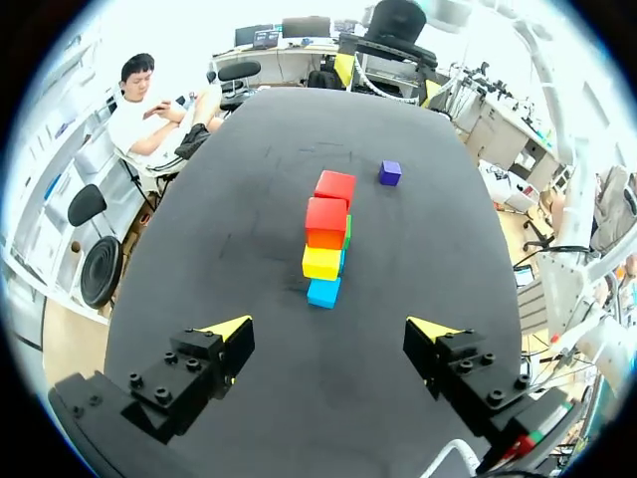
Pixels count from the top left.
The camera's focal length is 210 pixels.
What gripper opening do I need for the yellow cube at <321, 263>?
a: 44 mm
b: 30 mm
b: 30 mm

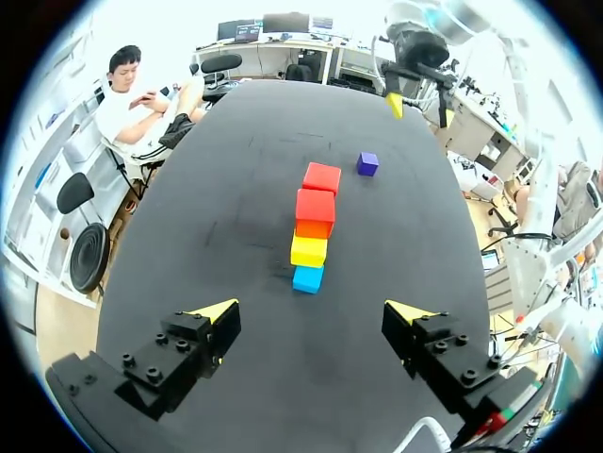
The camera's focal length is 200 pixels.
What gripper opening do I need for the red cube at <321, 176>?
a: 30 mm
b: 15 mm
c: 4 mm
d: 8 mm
a: 30 mm

